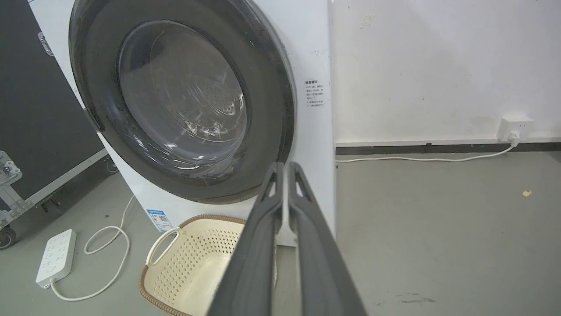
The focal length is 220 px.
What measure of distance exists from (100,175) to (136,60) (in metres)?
1.21

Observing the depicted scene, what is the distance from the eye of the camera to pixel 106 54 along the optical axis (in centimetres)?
42.1

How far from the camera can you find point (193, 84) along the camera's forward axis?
0.47 m

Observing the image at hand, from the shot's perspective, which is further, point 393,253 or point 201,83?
point 393,253

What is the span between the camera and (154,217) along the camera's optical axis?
0.71m

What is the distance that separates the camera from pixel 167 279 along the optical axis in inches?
21.75

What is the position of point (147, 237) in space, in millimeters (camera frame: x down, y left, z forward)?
(303, 489, 791)

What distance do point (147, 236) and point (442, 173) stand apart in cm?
115.7

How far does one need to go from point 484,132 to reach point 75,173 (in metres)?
1.86

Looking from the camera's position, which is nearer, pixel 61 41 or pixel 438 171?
pixel 61 41

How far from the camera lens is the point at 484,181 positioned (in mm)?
746

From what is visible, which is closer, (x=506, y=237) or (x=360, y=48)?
(x=506, y=237)

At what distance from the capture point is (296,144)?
43.8 cm

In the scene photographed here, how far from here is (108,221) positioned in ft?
3.00

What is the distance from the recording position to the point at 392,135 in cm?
93.8

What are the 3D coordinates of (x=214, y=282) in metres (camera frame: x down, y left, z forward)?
(0.353, 0.178, 0.595)

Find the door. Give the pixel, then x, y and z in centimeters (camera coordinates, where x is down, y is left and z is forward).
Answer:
[179,101], at (-12.8, 22.9, 49.9)

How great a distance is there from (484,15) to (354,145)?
24.54 inches
